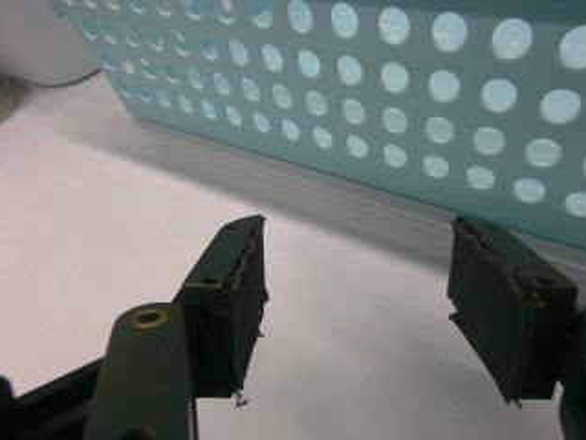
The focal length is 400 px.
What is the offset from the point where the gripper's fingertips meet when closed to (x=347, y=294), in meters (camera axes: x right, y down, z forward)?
(0.001, 0.018, 0.021)

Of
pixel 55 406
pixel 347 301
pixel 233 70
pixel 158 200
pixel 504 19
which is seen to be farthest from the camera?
pixel 158 200

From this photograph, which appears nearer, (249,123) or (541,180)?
(541,180)

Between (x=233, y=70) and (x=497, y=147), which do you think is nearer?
(x=497, y=147)

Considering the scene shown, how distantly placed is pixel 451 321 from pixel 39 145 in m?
0.231

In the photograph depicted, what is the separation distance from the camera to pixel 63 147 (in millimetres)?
226

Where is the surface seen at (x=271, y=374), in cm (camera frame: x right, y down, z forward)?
(-0.6, 4.6, 12.0)

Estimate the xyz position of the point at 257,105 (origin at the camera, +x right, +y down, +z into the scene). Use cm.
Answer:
(-1.4, -4.6, 16.1)

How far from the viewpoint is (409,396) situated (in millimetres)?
108

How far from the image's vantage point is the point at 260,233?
97 mm

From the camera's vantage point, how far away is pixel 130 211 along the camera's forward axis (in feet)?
0.591

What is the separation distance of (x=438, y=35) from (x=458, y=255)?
57 millimetres

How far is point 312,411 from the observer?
0.361ft

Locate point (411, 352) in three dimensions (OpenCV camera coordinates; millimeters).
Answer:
(35, 39, 115)

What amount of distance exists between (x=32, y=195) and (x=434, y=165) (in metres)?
0.187

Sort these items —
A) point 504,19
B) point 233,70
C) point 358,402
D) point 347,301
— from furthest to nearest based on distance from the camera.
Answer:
point 233,70 → point 347,301 → point 358,402 → point 504,19

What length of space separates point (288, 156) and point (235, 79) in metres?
0.038

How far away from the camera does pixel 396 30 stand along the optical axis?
4.13 inches

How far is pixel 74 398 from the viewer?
63 millimetres

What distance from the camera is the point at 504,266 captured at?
0.075m

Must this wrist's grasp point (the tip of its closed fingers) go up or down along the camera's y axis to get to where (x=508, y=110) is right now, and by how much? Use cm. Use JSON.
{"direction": "up", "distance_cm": 3.6}

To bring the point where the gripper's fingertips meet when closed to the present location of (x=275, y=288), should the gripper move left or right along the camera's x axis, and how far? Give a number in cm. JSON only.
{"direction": "left", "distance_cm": 2.3}

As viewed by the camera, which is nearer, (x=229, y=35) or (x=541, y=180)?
(x=541, y=180)

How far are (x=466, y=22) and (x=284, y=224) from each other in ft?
0.306

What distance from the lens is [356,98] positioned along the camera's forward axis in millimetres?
130

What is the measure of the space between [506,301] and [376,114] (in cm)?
7.7

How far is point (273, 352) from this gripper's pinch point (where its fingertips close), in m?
0.044
